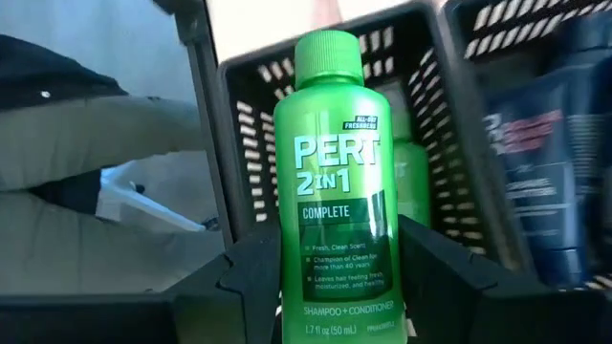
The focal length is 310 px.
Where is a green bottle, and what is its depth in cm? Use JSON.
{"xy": [342, 301], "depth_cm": 8.1}
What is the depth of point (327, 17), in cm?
21.5
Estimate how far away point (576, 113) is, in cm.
14.9
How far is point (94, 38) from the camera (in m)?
1.165
